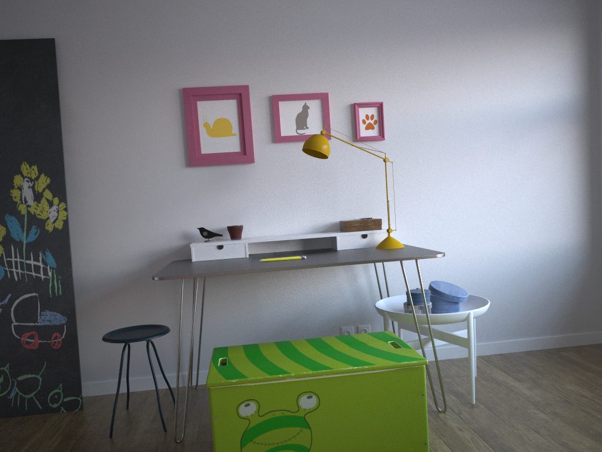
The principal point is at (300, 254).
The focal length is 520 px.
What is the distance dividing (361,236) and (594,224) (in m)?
1.56

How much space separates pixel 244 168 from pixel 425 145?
3.60 ft

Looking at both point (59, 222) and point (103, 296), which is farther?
point (103, 296)

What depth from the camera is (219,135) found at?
299 cm

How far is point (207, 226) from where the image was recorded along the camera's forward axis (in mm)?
3035

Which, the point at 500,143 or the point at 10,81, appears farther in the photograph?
the point at 500,143

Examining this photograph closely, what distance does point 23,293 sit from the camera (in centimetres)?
279

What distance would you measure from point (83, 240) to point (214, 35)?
4.54 ft

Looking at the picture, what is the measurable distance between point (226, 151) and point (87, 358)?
56.9 inches

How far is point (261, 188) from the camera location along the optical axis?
305 centimetres

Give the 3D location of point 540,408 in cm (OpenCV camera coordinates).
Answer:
(112, 72, 243)

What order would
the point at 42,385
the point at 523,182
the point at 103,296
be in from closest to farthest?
the point at 42,385
the point at 103,296
the point at 523,182

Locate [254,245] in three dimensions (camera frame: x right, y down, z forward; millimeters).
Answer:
(-271, -53, 3056)

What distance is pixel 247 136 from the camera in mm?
2995

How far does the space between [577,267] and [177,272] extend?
2509 millimetres

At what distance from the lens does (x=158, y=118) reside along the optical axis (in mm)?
2953

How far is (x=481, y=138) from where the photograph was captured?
3174 millimetres

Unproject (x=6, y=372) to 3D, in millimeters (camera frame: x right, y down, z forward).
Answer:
(-1573, 630, 2778)

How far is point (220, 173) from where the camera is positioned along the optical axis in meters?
3.02

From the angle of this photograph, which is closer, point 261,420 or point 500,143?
point 261,420

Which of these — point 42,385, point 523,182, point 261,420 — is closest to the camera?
point 261,420

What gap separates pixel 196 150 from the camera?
2.98 meters

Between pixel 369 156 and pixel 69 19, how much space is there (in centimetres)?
184
